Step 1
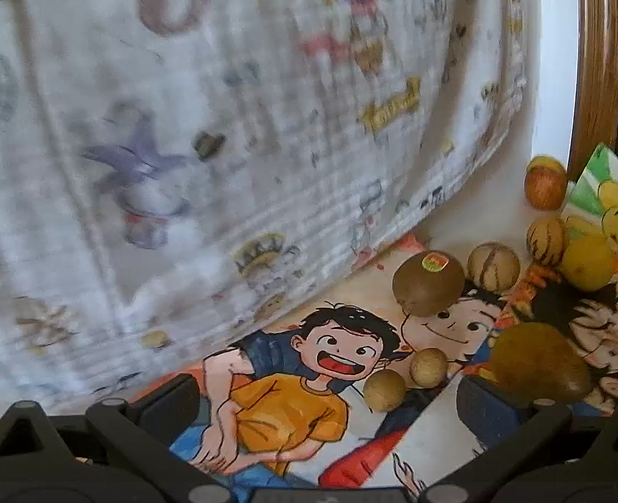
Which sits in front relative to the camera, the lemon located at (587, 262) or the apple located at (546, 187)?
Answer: the lemon
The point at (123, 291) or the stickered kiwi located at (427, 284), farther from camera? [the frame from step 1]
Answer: the stickered kiwi located at (427, 284)
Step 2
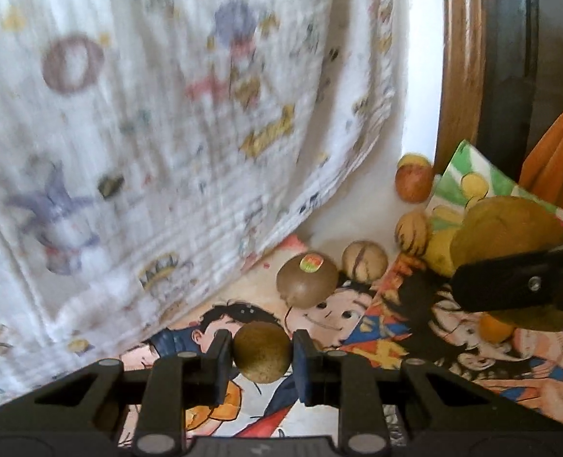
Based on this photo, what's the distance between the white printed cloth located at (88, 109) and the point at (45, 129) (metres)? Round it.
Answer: 0.03 m
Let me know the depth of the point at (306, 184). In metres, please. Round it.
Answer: 0.39 m
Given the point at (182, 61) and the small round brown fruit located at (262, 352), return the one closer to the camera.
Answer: the small round brown fruit located at (262, 352)
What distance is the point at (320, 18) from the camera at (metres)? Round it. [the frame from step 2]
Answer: 0.30 m
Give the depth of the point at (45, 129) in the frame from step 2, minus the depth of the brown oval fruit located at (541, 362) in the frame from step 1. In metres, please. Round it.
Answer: -0.06 m
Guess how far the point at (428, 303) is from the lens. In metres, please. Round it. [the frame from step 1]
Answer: 0.31 m
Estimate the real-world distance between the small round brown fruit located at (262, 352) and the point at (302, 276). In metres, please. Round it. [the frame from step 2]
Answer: 0.19 m
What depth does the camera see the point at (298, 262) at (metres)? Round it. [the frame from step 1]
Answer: 0.27 m
